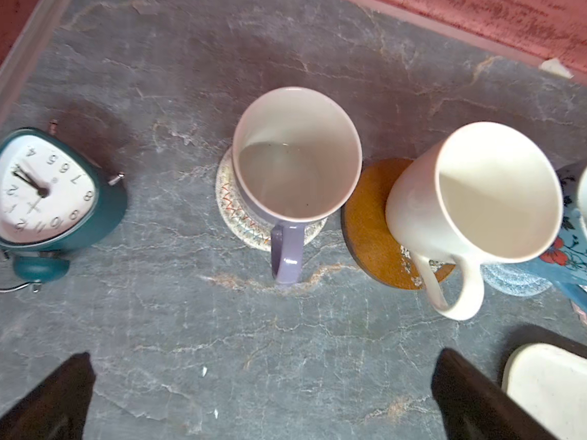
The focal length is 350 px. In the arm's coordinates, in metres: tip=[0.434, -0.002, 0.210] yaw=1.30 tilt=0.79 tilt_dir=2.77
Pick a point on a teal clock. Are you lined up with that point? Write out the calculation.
Teal clock: pixel (41, 192)
Spot straight below the gripper: (238, 317)
Gap right in the image ≈ -0.143 m
Gap up in the image ≈ 0.083 m
Image right, in the arm's axes = (cos(yaw), sin(yaw)) = (cos(1.30), sin(1.30)) = (0.267, 0.964)
Image up, in the arm's axes = (-sin(yaw), cos(yaw)) = (-0.964, 0.267)
Move = gap right × image right + gap up × image up = -0.143 × (0.267, 0.964) + 0.083 × (-0.964, 0.267) = (-0.118, -0.116) m
Goal = tip + move = (0.434, -0.002) + (-0.118, -0.116) = (0.316, -0.118) m
Length of the move = √((-0.118)² + (-0.116)²) = 0.165 m
Lined up (within 0.02 m)? 0.165 ≥ 0.02, so no
